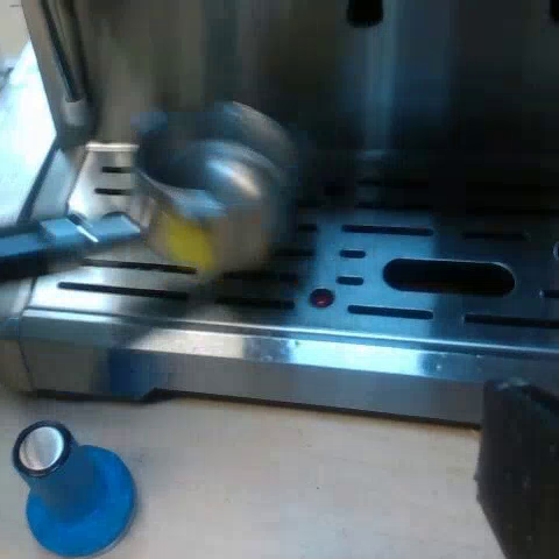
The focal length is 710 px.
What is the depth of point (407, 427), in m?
0.342
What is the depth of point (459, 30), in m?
0.312
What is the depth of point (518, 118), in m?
0.341
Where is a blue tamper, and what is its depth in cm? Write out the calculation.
Position in the image: (82, 495)
Edge pixels: (28, 497), (128, 472)
Size in the image = √((128 − 28)² + (497 − 472)²) = 103 px
Real size ≈ 4.7 cm
Distance = focal length × real size ÷ size in the image = 710 × 4.7 ÷ 103 = 32.4 cm
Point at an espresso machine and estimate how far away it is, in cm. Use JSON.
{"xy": [410, 291], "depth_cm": 32.2}
